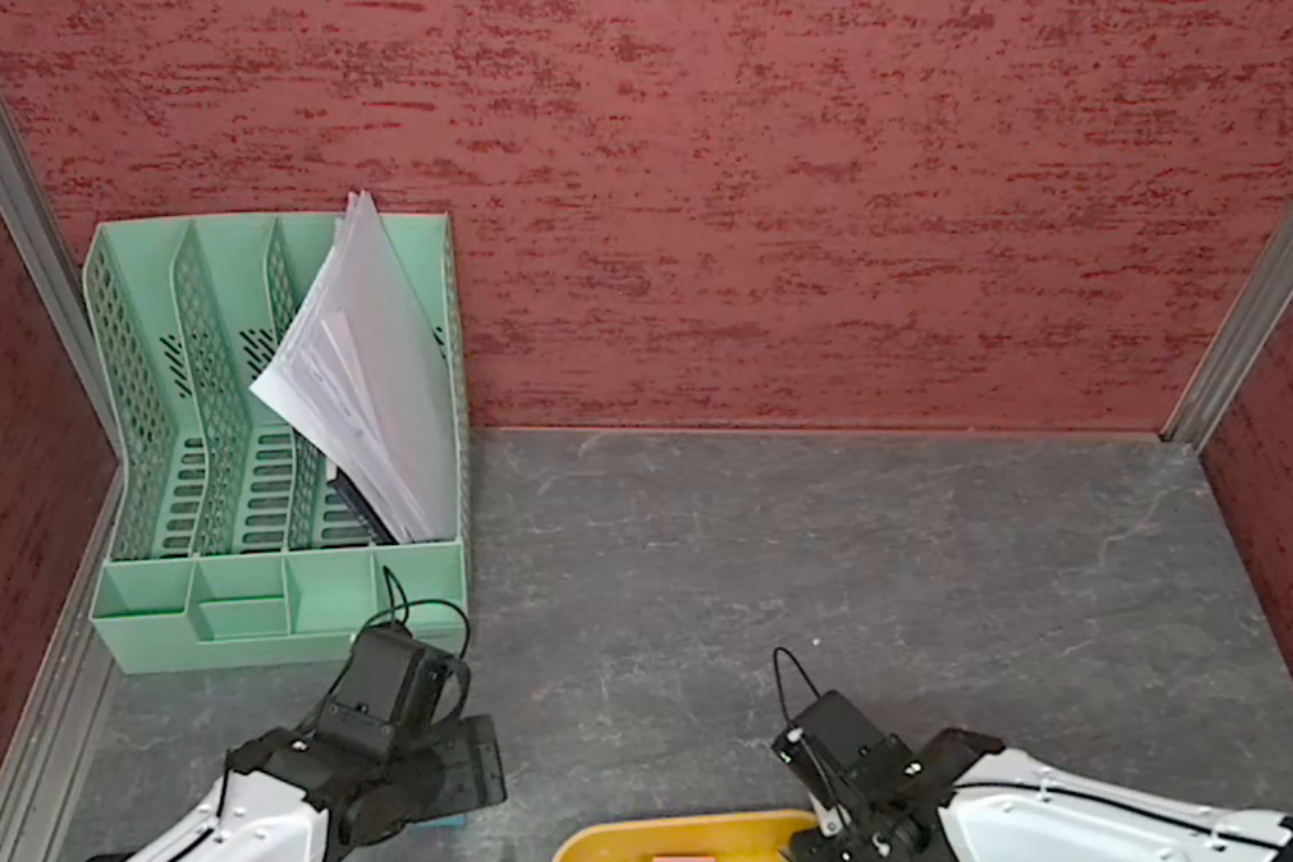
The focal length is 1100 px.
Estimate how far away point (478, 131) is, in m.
0.979
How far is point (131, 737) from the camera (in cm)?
99.2
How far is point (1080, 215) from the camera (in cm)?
105.2
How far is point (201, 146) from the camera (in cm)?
100.2
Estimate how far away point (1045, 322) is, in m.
1.154
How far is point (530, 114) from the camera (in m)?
0.967
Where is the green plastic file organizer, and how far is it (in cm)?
(287, 395), 90.1 cm
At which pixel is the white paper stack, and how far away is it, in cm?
(364, 372), 95.8 cm
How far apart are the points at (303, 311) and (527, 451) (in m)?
0.356
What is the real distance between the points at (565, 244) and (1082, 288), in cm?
52.6
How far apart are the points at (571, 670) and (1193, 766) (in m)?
0.568
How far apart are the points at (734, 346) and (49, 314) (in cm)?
69.7
